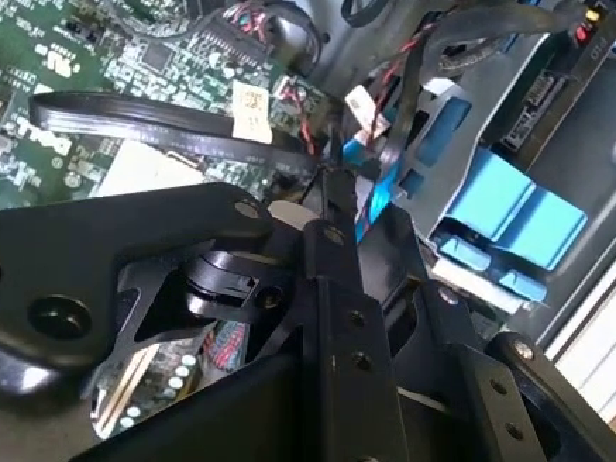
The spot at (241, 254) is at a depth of 11 cm.
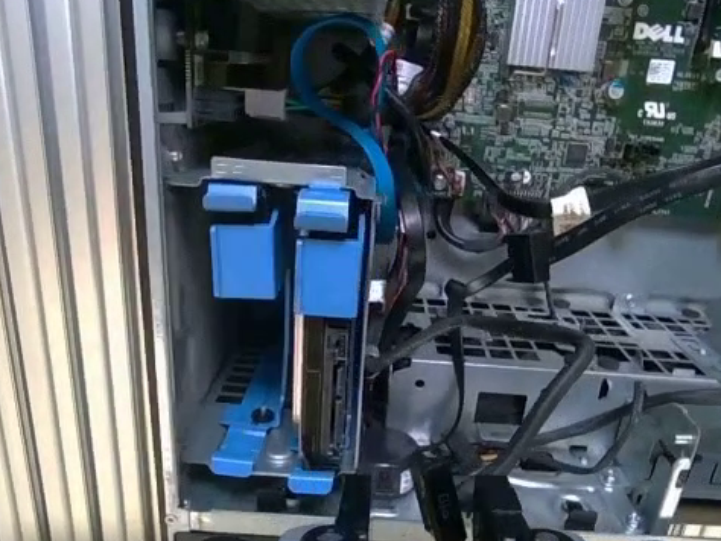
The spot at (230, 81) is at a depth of 23 cm.
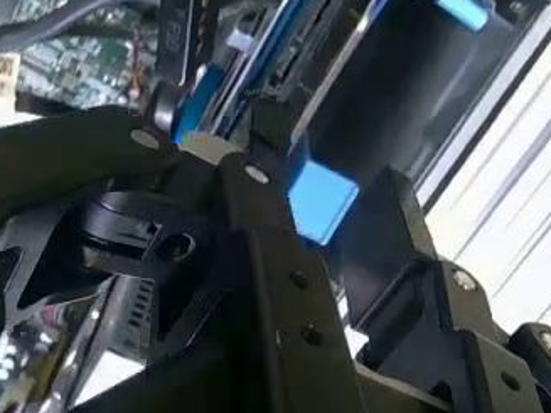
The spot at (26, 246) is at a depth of 9 cm.
